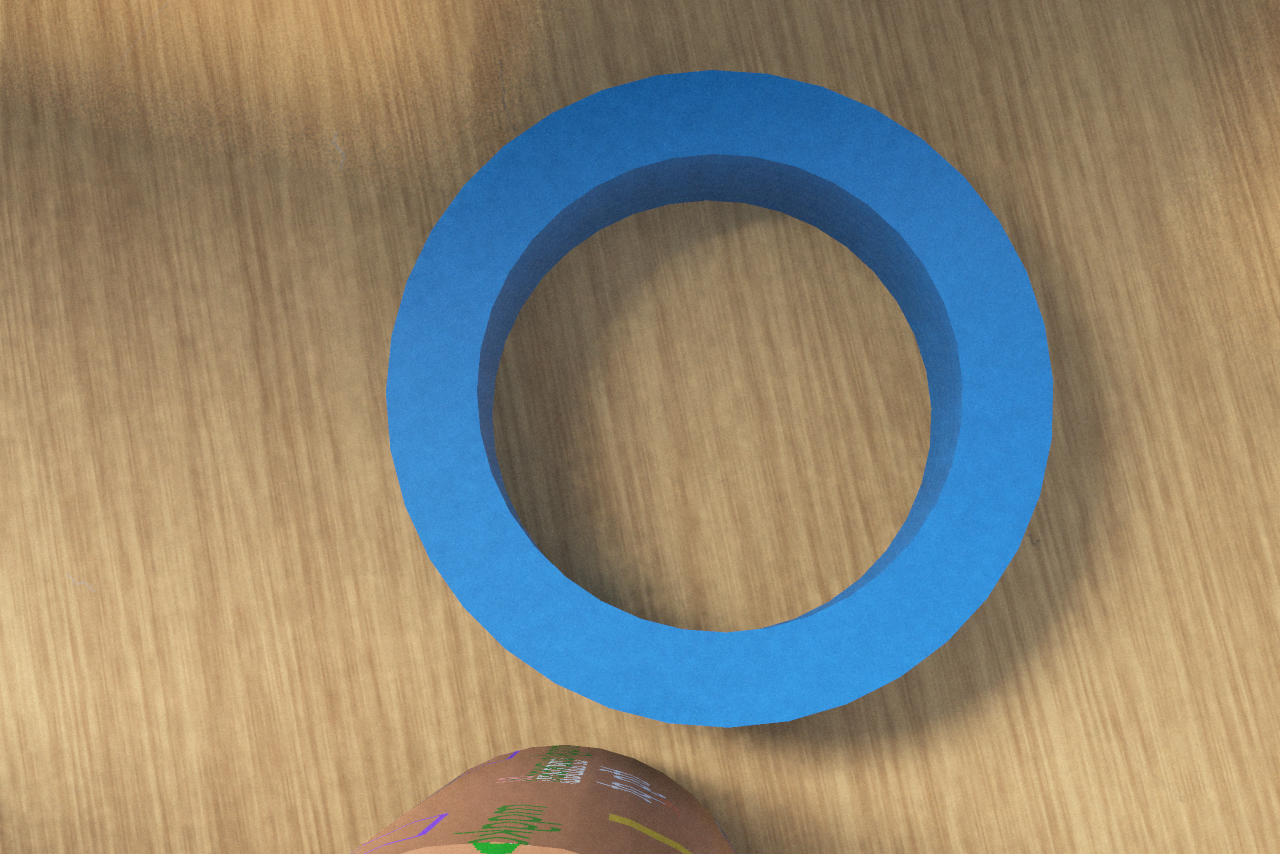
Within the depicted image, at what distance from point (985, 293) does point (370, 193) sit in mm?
108

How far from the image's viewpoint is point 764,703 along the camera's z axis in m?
0.215

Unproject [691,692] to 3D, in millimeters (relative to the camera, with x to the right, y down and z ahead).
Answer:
(8, 40, 215)

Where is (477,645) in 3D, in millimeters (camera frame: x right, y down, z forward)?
(-27, 37, 240)

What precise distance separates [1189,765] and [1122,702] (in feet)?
0.049

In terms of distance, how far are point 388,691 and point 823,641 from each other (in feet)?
0.245

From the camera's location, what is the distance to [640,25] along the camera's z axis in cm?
25.7

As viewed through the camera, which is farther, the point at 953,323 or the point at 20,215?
the point at 20,215

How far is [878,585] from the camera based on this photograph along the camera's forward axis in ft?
0.713

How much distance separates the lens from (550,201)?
227 millimetres

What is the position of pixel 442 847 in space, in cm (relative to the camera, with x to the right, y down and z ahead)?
(-1.6, 3.4, 11.6)

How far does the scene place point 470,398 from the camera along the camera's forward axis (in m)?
0.222

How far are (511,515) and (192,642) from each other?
6.4 centimetres

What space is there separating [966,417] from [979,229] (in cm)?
3.0

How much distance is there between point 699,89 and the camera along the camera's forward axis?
0.753ft

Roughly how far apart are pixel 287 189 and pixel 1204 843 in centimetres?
19.2

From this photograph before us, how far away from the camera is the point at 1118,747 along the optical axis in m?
0.237

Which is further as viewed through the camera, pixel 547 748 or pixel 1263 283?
pixel 1263 283

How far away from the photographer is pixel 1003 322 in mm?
224

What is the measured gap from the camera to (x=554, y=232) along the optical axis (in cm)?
23.3

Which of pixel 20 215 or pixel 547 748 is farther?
pixel 20 215
